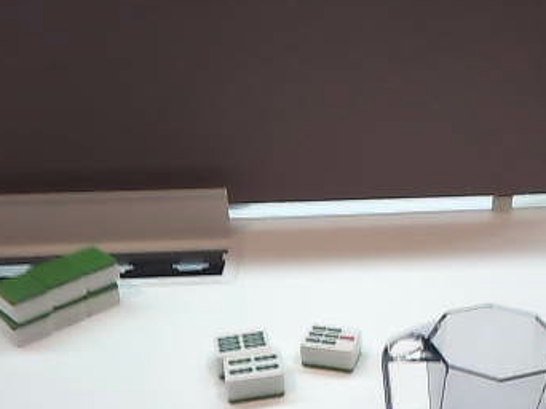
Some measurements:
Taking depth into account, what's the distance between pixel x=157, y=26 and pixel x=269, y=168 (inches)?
About 7.2 inches apart.

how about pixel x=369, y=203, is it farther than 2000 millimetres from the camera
No

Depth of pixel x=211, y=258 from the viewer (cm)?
Approximately 77.6 centimetres.

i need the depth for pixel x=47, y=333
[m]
The camera is 0.657 metres from pixel x=47, y=333.

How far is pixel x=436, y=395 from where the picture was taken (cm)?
It's 41.9 centimetres away.

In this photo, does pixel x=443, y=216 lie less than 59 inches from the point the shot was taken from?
Yes

